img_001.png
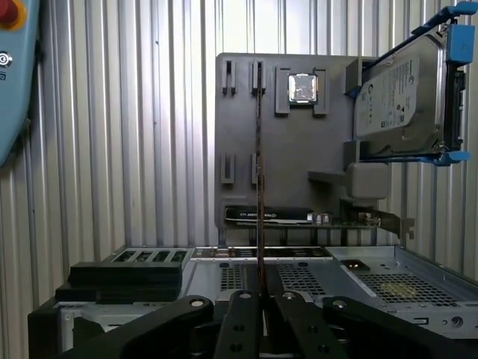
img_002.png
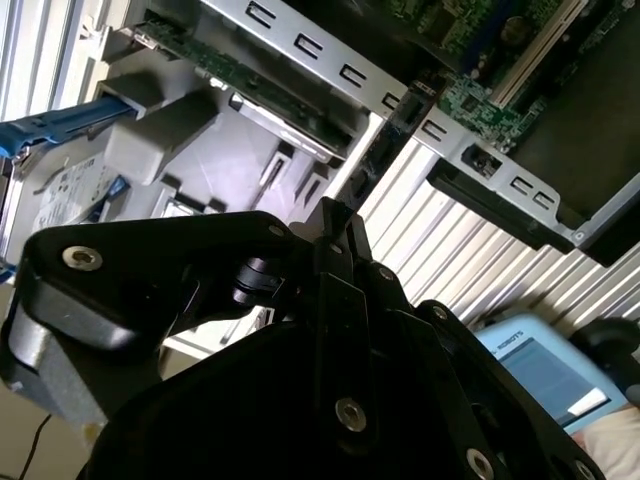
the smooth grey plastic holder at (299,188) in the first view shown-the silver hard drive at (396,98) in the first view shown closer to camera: The silver hard drive
